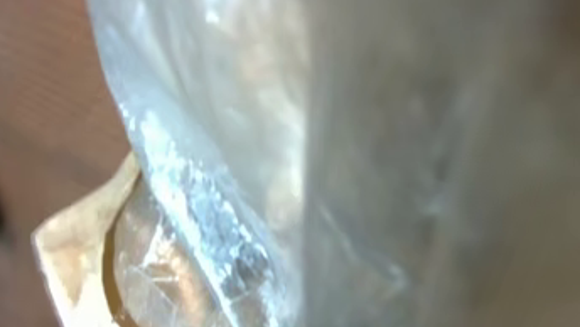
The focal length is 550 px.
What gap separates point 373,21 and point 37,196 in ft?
0.535

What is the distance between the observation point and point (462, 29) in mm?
107

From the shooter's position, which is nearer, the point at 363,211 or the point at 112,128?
the point at 363,211

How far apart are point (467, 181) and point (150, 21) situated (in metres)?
0.090

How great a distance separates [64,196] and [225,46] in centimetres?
10.8

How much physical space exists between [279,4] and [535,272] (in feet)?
0.272

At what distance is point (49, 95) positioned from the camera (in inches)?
7.69

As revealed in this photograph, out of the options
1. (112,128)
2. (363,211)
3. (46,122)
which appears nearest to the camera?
(363,211)

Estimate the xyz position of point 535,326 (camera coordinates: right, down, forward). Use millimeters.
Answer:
(52, 35, 110)

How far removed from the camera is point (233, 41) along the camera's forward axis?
137 mm

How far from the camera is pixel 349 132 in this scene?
0.125 meters

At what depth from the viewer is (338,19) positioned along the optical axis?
123mm

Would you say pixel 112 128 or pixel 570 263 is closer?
pixel 570 263

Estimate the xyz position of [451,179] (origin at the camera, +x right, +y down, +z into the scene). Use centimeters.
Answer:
(3.5, 0.3, 11.5)

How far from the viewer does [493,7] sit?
0.337ft

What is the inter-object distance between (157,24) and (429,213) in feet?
0.276

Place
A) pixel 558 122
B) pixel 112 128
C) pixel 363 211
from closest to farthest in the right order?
pixel 558 122
pixel 363 211
pixel 112 128

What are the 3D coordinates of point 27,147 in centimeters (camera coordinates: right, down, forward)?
(-9.8, -0.6, 21.5)

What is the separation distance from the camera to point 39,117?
204mm

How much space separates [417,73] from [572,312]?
5.9 cm

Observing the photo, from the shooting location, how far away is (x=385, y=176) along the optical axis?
12.3cm

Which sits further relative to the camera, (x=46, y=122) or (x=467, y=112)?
(x=46, y=122)

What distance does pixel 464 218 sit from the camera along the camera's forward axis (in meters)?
0.115
